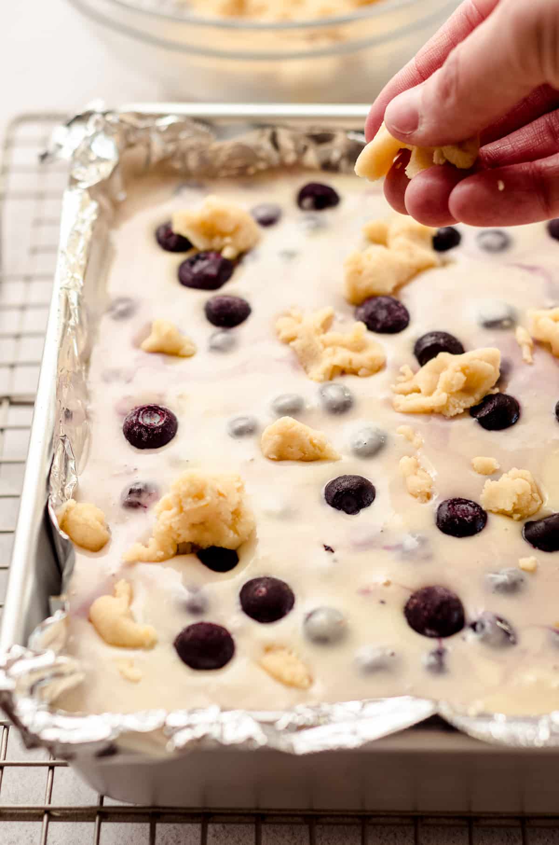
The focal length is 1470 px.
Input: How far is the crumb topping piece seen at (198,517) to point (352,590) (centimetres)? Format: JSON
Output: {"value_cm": 4}
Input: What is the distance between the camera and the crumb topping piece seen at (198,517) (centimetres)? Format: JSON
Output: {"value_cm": 38}
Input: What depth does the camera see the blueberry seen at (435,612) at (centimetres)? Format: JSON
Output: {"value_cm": 37}
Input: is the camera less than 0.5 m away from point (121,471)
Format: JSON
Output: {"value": true}
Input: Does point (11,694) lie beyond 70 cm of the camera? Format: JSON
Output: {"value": false}
